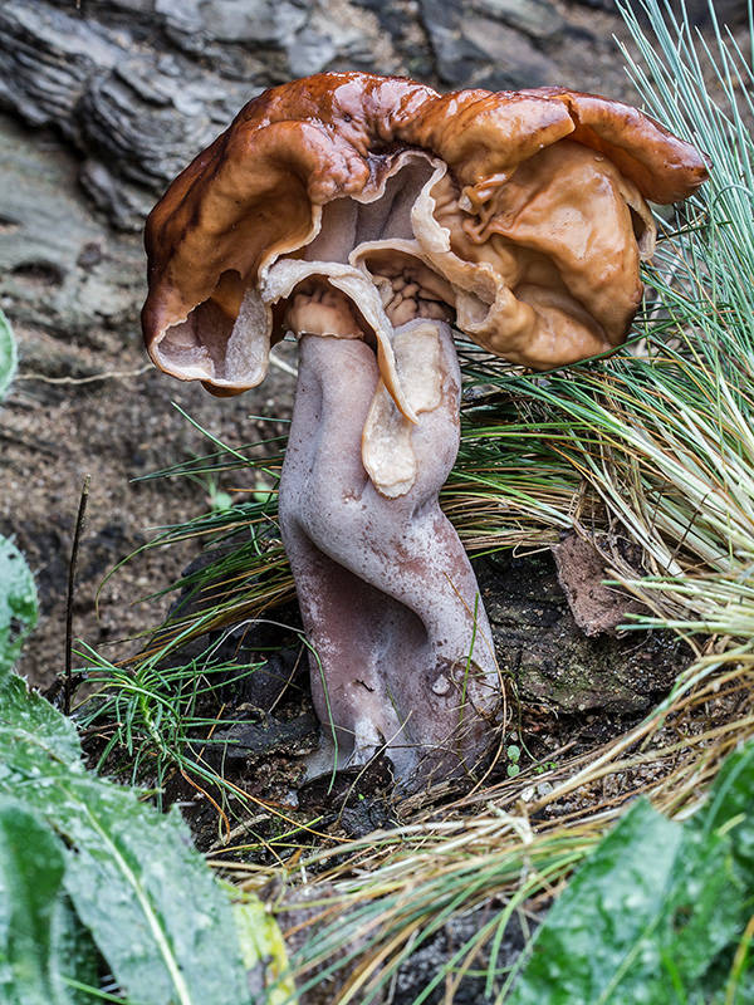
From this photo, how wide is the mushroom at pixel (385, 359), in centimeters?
8.3

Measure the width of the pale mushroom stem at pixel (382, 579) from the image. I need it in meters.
0.031

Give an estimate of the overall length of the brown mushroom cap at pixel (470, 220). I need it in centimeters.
9.5

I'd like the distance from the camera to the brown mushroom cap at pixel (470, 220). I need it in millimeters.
249

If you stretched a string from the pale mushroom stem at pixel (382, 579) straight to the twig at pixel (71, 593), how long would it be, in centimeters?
5.6

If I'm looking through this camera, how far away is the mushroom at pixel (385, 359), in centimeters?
24.9

